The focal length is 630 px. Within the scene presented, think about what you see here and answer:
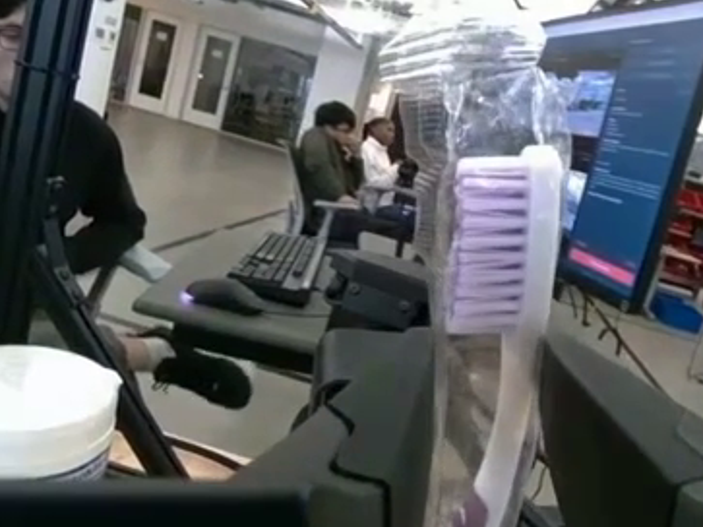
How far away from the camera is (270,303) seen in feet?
3.623

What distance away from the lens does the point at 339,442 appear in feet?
0.217

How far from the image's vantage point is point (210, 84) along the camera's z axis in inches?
210.10

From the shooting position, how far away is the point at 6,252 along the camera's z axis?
1.842ft

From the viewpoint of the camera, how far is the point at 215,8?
17.080 feet

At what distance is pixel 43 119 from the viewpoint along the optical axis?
53.7cm

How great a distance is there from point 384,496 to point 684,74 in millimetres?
846

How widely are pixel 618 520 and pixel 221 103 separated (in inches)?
219.64

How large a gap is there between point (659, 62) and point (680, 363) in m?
4.603

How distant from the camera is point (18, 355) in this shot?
16.80 inches

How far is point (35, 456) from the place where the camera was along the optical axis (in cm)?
36.6

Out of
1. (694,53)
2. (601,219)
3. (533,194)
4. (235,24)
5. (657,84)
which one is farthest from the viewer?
(235,24)

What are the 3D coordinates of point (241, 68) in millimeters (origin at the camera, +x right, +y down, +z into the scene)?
(-902, -1621, 5302)

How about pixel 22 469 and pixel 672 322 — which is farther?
pixel 672 322

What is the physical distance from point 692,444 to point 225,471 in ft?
2.307

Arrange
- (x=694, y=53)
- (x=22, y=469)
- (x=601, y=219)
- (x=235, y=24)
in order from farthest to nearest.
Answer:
(x=235, y=24) > (x=601, y=219) > (x=694, y=53) > (x=22, y=469)

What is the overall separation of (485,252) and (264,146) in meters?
5.409

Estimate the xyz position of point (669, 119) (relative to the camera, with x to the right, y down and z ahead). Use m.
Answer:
(0.411, -0.187, 0.762)

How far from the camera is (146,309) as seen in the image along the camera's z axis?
39.03 inches

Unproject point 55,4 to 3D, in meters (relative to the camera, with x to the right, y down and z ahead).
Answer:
(-0.230, -0.203, 0.513)

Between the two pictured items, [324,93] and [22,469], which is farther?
[324,93]

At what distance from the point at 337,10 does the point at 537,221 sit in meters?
5.463

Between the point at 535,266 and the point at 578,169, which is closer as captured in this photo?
the point at 535,266
